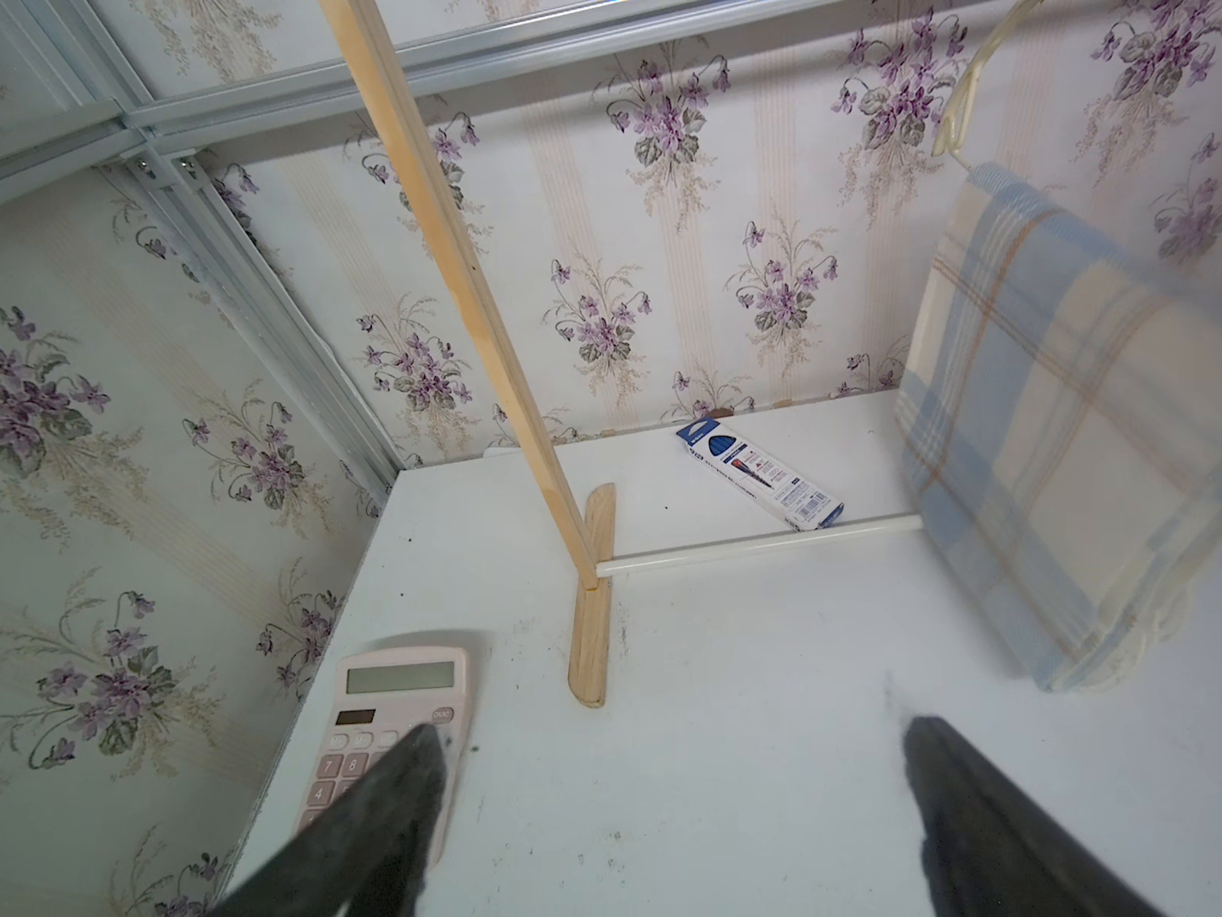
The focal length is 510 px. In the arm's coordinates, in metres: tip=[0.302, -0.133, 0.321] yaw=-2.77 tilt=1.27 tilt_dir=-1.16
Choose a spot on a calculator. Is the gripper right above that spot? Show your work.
Calculator: pixel (406, 685)
Where the gripper would land: below the image
Gap right in the image ≈ -0.263 m
Gap up in the image ≈ 0.146 m
Image right, in the arm's axes = (cos(yaw), sin(yaw)) = (cos(-2.77), sin(-2.77)) = (-0.932, -0.363)
Image up, in the arm's axes = (-sin(yaw), cos(yaw)) = (0.363, -0.932)
Move = gap right × image right + gap up × image up = -0.263 × (-0.932, -0.363) + 0.146 × (0.363, -0.932) = (0.298, -0.041) m
New position = tip + move = (0.302, -0.133) + (0.298, -0.041) = (0.600, -0.174) m
Length of the move = √(0.298² + (-0.041)²) = 0.301 m
Lined up (within 0.02 m)? 0.301 ≥ 0.02, so no
